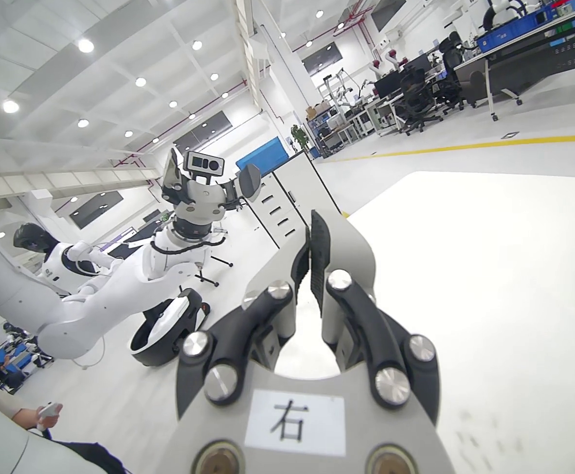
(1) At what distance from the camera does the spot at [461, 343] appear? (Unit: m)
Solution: around 0.236 meters
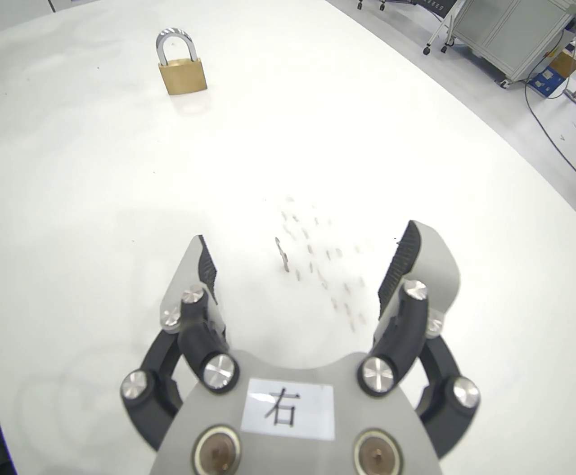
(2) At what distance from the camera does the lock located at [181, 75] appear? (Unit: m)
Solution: around 0.225 meters
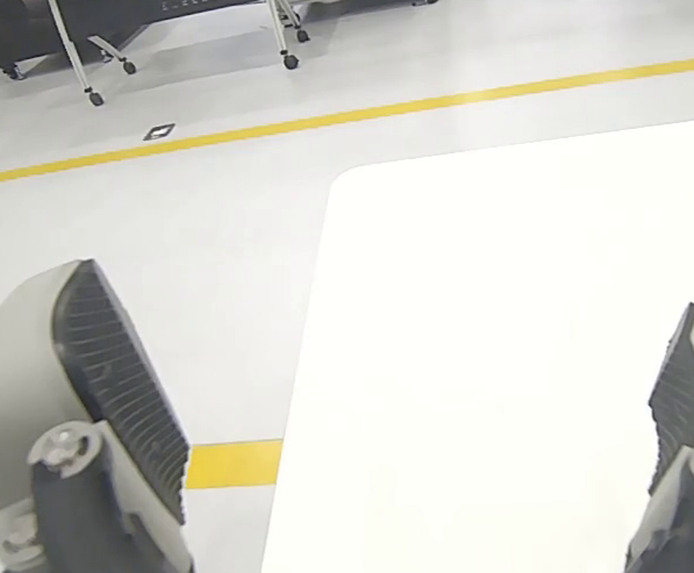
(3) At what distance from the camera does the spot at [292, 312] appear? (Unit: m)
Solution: around 1.461 meters
